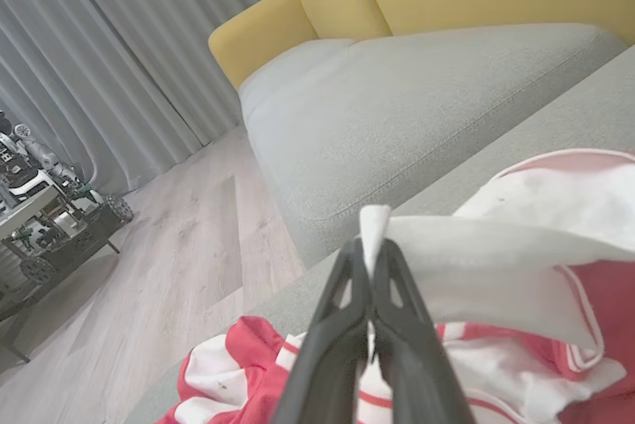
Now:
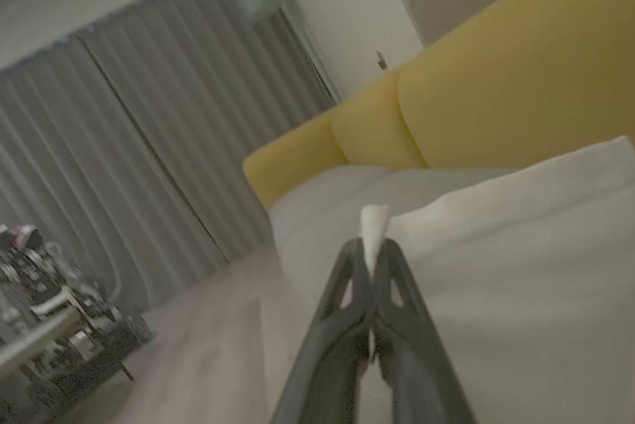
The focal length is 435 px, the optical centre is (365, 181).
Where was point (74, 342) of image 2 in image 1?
[58, 221]
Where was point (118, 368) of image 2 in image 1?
[104, 244]
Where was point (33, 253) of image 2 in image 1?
[3, 136]
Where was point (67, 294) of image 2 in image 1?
[44, 176]
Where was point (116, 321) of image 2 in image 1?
[97, 202]
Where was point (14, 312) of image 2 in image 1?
out of view
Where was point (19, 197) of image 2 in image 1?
out of view
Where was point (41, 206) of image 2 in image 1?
[2, 87]
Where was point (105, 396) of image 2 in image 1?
[94, 265]
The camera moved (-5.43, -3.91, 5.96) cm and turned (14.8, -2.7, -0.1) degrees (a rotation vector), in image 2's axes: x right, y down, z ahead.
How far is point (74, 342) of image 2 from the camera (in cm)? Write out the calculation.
Match in image 1: (58, 221)
Lens distortion: too large to triangulate
Estimated depth ≈ 223.1 cm
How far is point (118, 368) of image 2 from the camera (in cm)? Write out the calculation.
Match in image 1: (104, 244)
Lens distortion: small
With the camera's turn undone = (104, 244) rotated by (-14.8, 2.7, 0.1) degrees = (113, 362)
Disparity in y = 362 − 368 = -6 px, too small to triangulate
Estimated depth ≈ 211.2 cm
